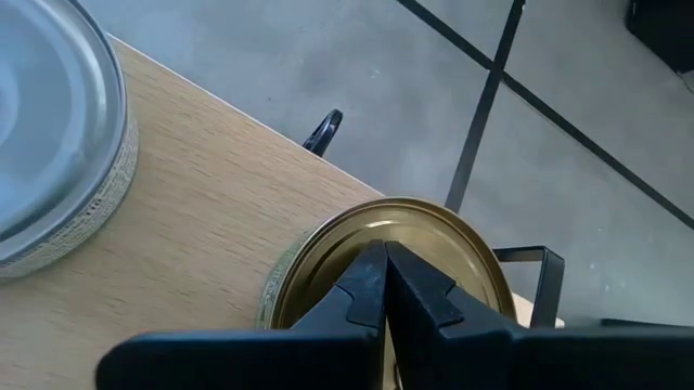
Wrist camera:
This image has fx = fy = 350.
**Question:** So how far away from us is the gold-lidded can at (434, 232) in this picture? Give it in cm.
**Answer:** about 12.9 cm

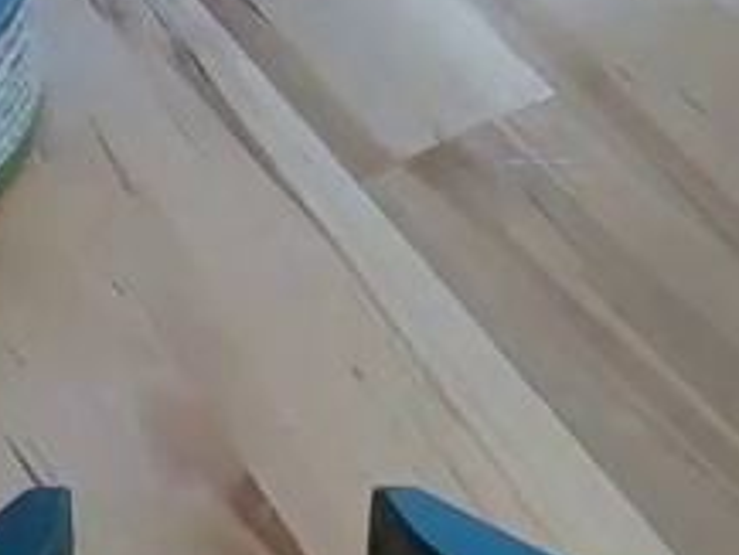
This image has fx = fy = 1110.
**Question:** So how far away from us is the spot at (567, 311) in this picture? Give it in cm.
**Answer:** about 18.2 cm

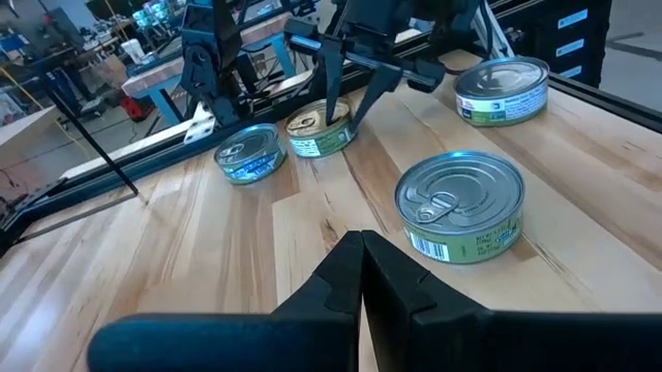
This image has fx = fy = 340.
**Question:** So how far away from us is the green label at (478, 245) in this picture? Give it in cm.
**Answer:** about 20.7 cm

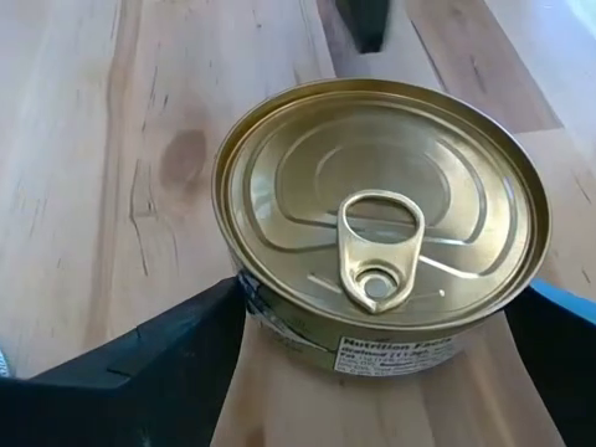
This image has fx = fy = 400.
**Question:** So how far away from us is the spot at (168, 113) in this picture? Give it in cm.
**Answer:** about 17.2 cm

